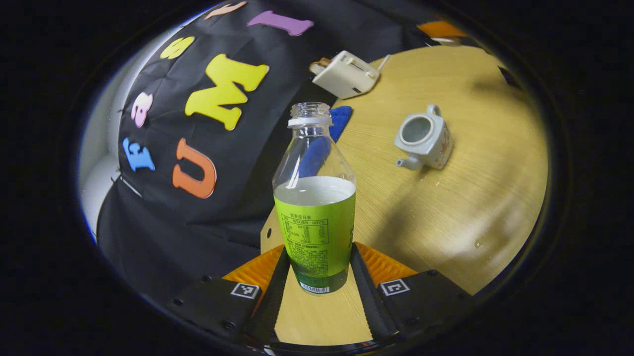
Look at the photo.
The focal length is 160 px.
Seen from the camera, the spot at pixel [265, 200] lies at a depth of 721 millimeters.
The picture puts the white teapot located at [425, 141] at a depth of 129 millimeters.
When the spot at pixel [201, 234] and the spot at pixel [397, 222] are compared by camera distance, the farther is the spot at pixel [201, 234].
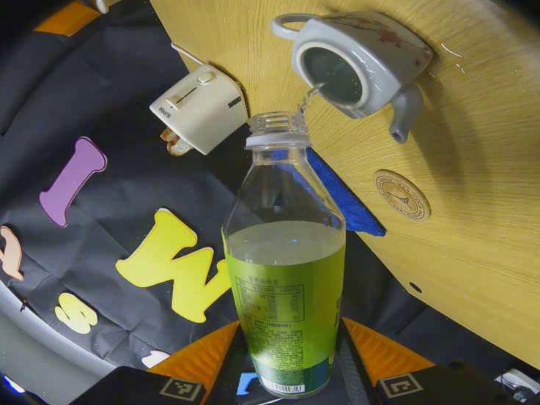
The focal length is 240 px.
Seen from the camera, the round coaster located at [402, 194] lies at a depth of 285 millimeters.
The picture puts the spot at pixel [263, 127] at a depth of 97 millimeters.
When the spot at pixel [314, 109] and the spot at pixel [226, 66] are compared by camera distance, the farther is the spot at pixel [226, 66].
